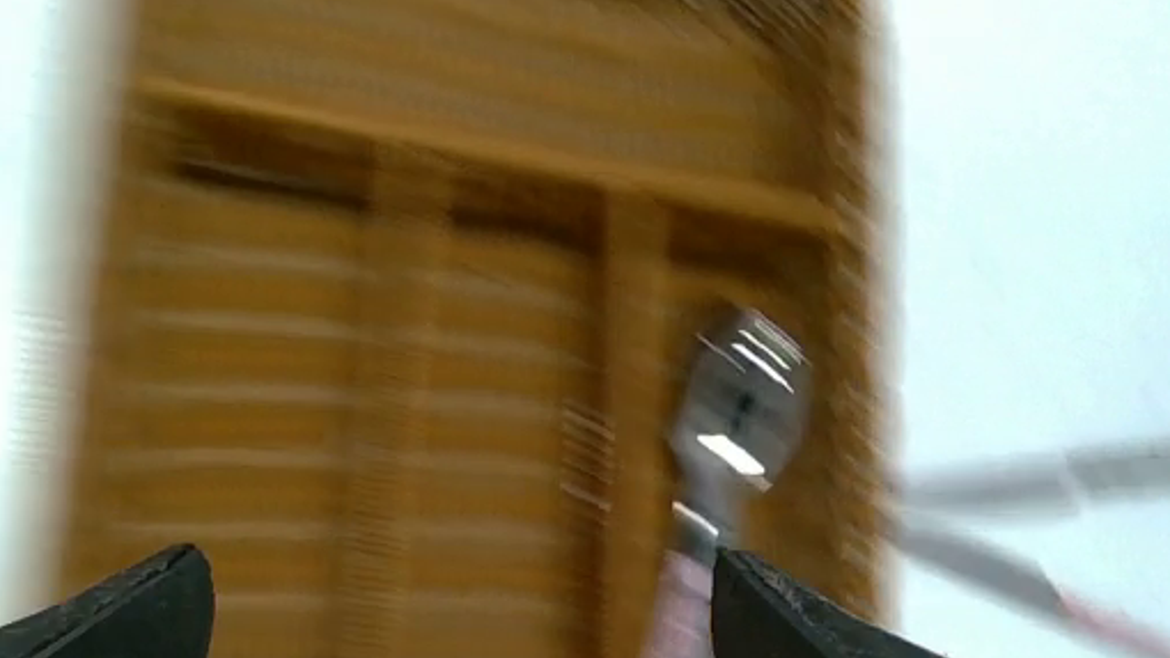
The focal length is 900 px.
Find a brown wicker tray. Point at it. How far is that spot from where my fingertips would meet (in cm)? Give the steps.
Where the fingertips would meet: at (457, 568), depth ≈ 14.9 cm
Brown wicker tray: at (453, 161), depth ≈ 31.8 cm
Forward = object depth - fingertip depth = 31.8 - 14.9 = 16.9 cm
Right of the fingertips ≈ -0.8 cm
Down from the fingertips ≈ -12.5 cm
Straight-line distance = sqrt(forward^2 + right^2 + down^2) = sqrt(16.9^2 + (-0.8)^2 + (-12.5)^2) = 21.0 cm
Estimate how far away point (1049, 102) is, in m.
0.464
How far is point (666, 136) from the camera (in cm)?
38.4
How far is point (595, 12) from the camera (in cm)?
38.3
